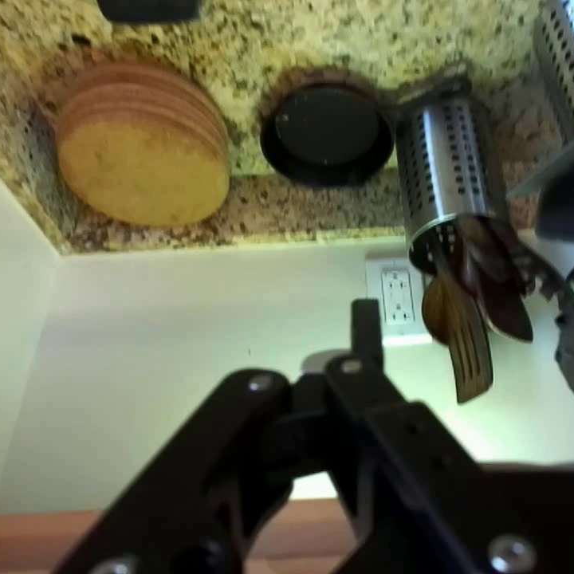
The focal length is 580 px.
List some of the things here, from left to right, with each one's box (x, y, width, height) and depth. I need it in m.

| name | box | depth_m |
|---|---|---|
| round wooden coaster | [58, 108, 171, 118] | 0.637 |
| black plastic object | [261, 84, 133, 103] | 0.711 |
| white electrical outlet | [365, 255, 67, 91] | 0.698 |
| perforated metal utensil holder | [396, 94, 113, 180] | 0.628 |
| wooden slotted spatula | [430, 235, 63, 169] | 0.594 |

